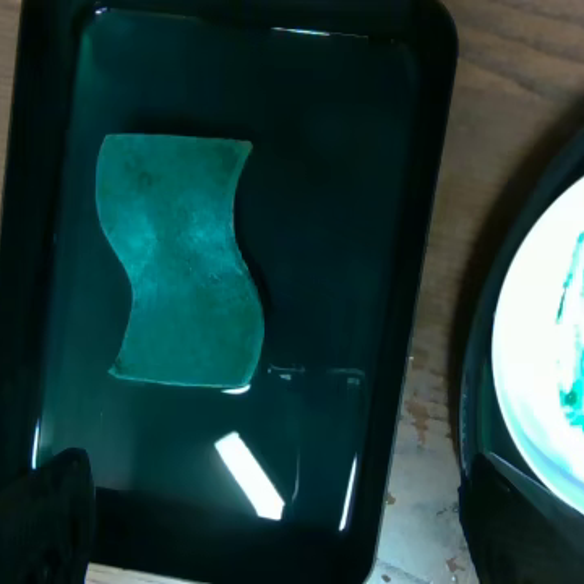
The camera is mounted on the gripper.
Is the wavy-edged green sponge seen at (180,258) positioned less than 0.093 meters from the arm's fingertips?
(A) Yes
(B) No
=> (B)
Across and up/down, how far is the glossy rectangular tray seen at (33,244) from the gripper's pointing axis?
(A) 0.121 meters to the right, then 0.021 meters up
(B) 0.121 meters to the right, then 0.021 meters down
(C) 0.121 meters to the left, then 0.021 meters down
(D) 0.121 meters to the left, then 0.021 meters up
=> (C)
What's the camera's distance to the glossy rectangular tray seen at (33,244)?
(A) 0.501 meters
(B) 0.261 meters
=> (B)
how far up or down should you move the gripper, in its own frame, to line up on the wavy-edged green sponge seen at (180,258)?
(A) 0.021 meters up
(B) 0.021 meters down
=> (B)
